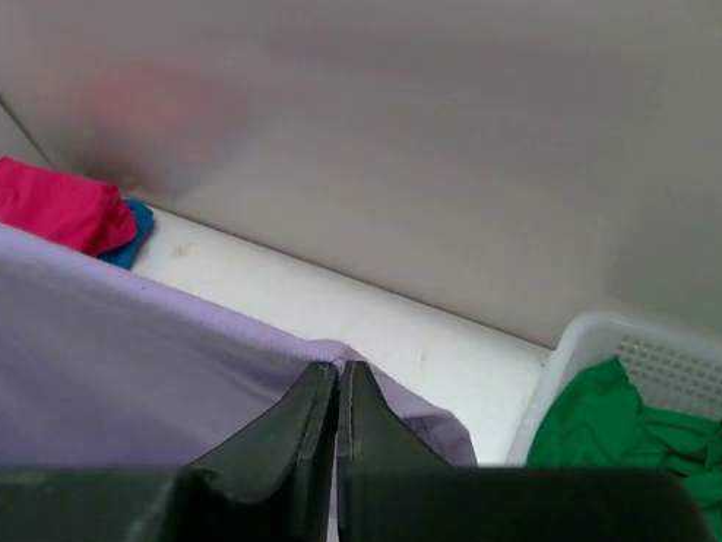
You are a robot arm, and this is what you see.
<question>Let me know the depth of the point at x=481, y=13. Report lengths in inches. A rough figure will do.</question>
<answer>15</answer>
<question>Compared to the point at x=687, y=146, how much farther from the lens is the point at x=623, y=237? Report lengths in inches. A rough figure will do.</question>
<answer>4</answer>
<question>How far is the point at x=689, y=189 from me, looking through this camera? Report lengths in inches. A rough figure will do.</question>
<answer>16</answer>
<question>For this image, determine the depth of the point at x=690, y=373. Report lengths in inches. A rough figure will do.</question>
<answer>21</answer>
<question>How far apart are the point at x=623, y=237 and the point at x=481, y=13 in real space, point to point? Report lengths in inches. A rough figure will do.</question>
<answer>9</answer>
